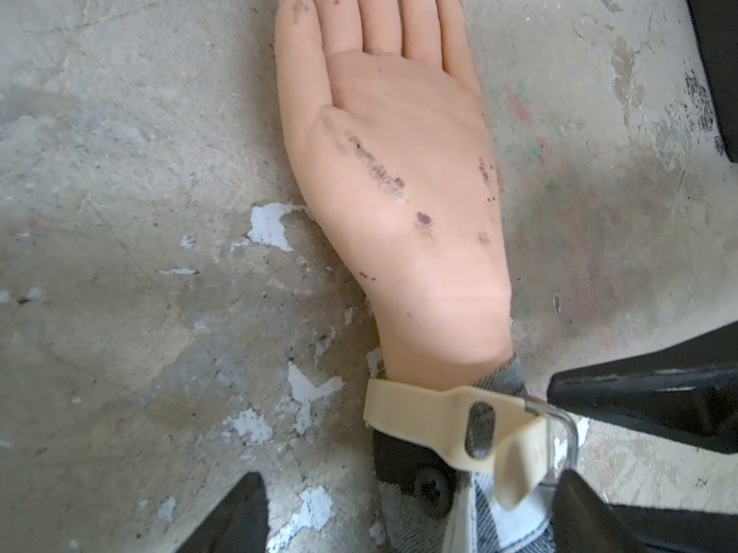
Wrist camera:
Please tell me whether the point at 714,151 or the point at 479,186 is farther from the camera.
the point at 714,151
Need the closer of the point at 187,64 and the point at 61,469 to the camera.
the point at 61,469
How far back from the lens is the point at 103,366?
0.130 metres
From the camera, how far is the point at 268,23?
0.166 metres
For this image, determine the depth of the point at 441,43.
0.177 metres
Let me check the distance from the point at 268,23 to the point at 103,366.
0.126 metres
